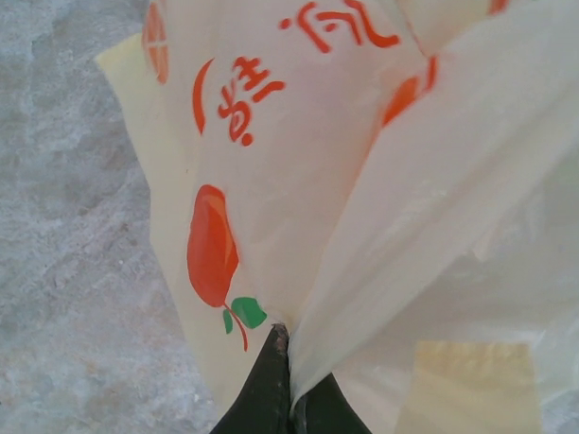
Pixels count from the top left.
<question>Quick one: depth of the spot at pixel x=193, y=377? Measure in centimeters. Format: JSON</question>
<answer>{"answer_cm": 25.7}</answer>
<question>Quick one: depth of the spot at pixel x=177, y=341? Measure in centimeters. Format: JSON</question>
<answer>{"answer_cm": 26.1}</answer>
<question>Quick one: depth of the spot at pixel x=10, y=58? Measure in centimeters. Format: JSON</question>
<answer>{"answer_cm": 29.1}</answer>
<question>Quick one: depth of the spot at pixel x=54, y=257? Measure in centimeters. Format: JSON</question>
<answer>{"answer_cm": 27.2}</answer>
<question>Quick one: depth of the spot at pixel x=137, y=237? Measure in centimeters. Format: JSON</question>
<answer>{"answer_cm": 27.1}</answer>
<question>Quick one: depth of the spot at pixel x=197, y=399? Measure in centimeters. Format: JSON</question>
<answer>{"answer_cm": 25.6}</answer>
